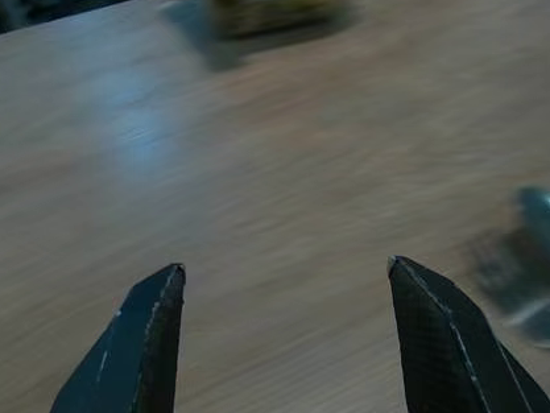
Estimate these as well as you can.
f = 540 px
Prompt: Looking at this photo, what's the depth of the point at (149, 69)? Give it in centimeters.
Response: The camera is 41.9 centimeters from the point at (149, 69).

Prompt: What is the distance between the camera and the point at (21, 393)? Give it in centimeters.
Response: Around 21.1 centimeters.

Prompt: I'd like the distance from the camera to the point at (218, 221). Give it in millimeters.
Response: Looks like 284 millimeters.

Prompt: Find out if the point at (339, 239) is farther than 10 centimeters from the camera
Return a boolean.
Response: true

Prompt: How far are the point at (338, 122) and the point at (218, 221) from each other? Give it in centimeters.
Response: About 11.6 centimeters apart.

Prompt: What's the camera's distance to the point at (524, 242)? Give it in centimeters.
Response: I'd estimate 26.3 centimeters.

